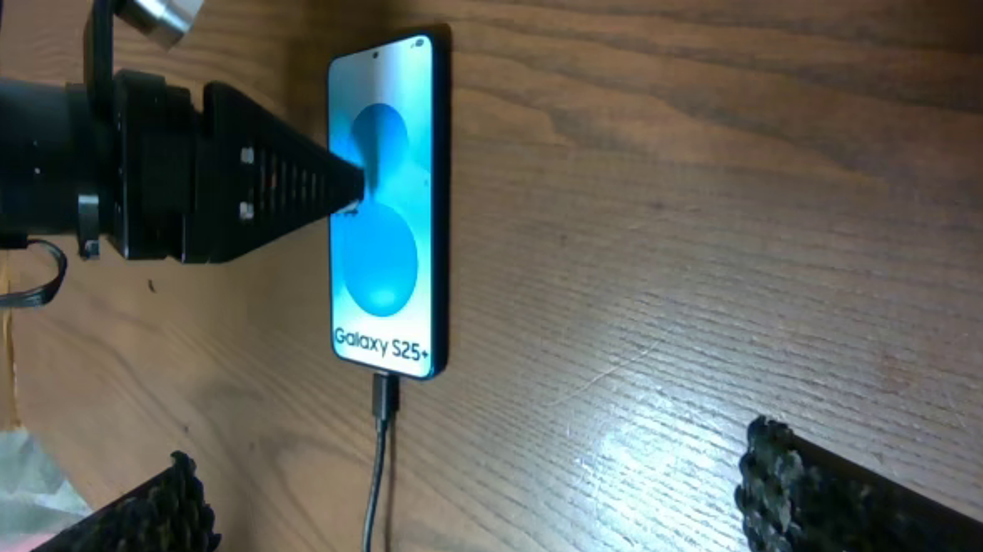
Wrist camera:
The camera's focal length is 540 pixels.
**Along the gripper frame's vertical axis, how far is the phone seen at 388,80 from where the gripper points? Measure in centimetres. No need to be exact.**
6 up

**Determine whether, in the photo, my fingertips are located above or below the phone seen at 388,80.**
below

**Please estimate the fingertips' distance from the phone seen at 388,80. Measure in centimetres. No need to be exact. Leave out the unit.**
21

